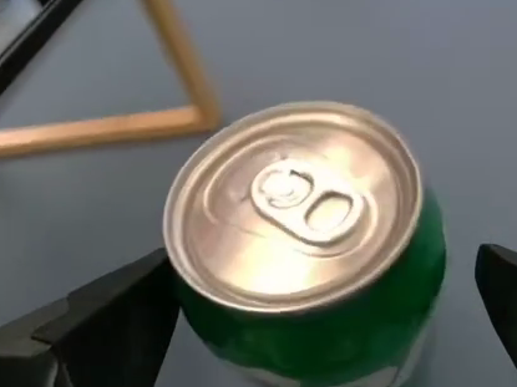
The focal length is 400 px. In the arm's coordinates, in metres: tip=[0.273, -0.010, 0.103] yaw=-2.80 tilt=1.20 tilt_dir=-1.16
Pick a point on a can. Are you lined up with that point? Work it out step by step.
Can: at (309, 260)
Where the gripper would land, going straight down: (331, 265)
Error right in the picture ~ -0.003 m
Error up in the picture ~ -0.019 m
Picture right, in the arm's axes = (cos(yaw), sin(yaw)) = (cos(-2.80), sin(-2.80)) = (-0.942, -0.335)
Picture up, in the arm's axes = (-sin(yaw), cos(yaw)) = (0.335, -0.942)
Move = error right * picture right + error up * picture up = -0.003 * (-0.942, -0.335) + (-0.019) * (0.335, -0.942) = (-0.004, 0.019) m
Goal = tip + move = (0.273, -0.010) + (-0.004, 0.019) = (0.269, 0.009) m
Distance to move = sqrt((-0.004)**2 + 0.019**2) = 0.019 m
Lined up (within 0.02 m)? 0.019 < 0.02, so yes
